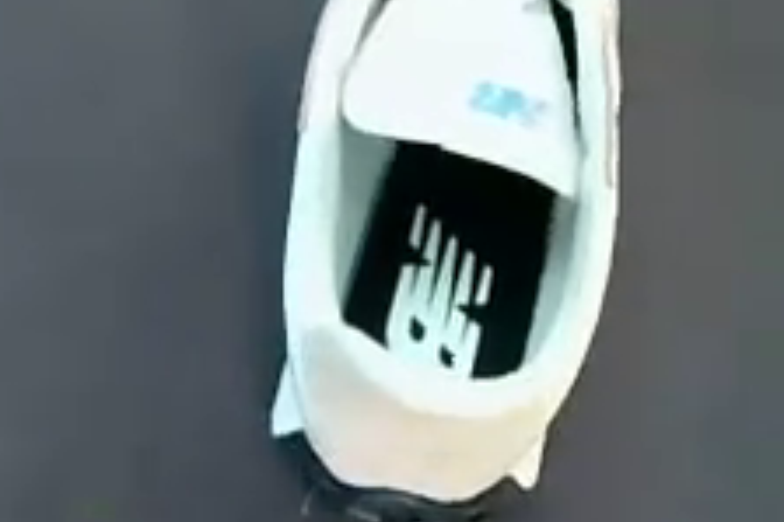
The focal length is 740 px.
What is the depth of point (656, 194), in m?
0.283
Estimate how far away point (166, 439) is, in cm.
25.7
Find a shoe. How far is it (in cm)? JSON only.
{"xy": [453, 218], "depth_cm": 24.3}
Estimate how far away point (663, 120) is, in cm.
29.2
